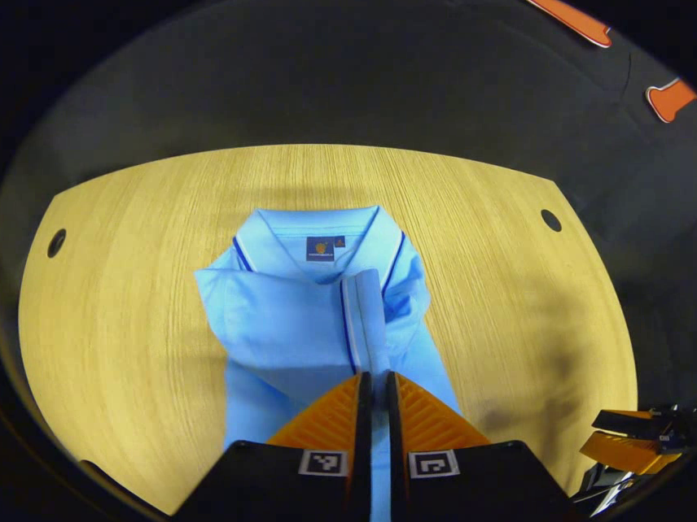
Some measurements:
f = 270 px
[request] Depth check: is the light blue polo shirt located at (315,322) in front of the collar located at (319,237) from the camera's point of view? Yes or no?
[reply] Yes.
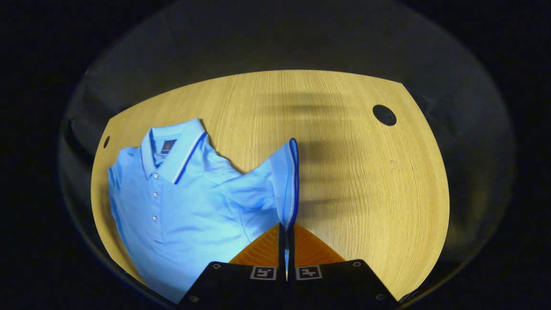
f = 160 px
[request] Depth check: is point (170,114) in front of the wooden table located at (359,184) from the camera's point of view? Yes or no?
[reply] No.
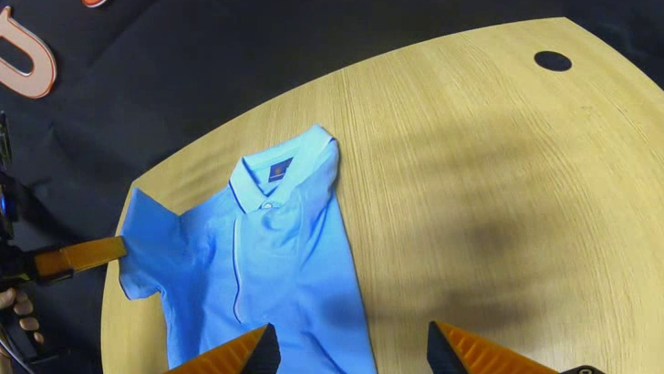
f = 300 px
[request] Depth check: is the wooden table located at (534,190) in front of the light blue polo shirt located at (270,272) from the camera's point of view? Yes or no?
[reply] Yes.
